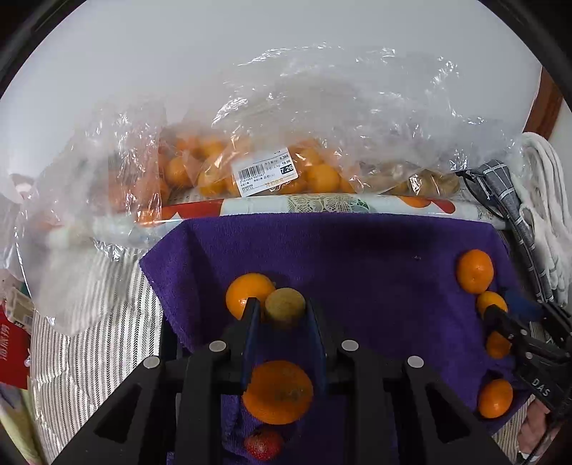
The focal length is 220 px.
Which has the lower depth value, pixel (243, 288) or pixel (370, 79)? Pixel (243, 288)
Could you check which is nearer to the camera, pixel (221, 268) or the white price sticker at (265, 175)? Pixel (221, 268)
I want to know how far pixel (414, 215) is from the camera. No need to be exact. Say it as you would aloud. One hundred sixty-five millimetres
